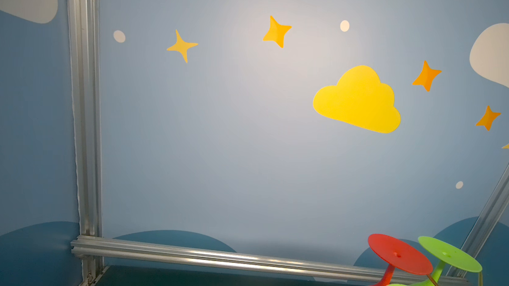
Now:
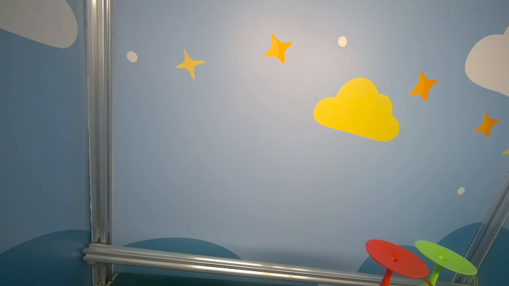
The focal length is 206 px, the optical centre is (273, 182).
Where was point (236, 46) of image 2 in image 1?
[232, 27]
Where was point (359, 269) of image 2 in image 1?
[355, 263]
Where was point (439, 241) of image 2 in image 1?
[436, 235]
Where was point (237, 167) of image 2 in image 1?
[232, 157]
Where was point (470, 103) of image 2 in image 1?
[473, 95]
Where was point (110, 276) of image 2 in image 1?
[100, 269]
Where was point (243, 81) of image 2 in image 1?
[239, 67]
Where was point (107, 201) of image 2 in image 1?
[96, 192]
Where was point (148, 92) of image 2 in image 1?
[137, 76]
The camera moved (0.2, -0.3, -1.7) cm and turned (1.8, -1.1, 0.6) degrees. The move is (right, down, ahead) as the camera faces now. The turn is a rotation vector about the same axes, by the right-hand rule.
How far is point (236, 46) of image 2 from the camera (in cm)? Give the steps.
In image 1: (232, 27)
Lens distortion: small, but non-square pixels can throw off triangulation
Depth ≈ 45.1 cm
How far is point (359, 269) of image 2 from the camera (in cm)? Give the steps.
In image 1: (355, 263)
Lens distortion: small, but non-square pixels can throw off triangulation
Depth ≈ 69.9 cm
